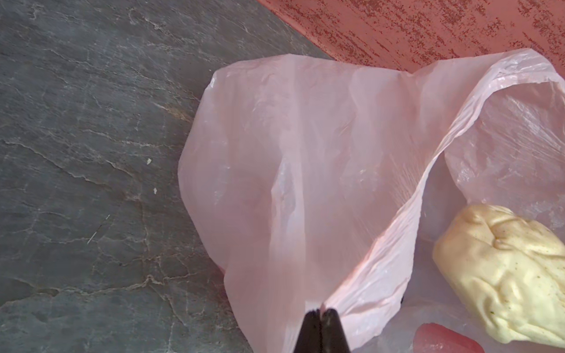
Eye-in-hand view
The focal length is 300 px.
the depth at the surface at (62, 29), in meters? roughly 0.321m
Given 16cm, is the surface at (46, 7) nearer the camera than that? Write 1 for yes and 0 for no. 0
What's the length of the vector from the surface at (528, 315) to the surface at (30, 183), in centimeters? roughly 33.6cm
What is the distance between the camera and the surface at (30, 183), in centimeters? roughly 25.0cm
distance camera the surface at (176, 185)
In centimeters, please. roughly 30.2cm
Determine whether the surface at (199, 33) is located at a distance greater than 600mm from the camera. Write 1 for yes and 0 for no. 0
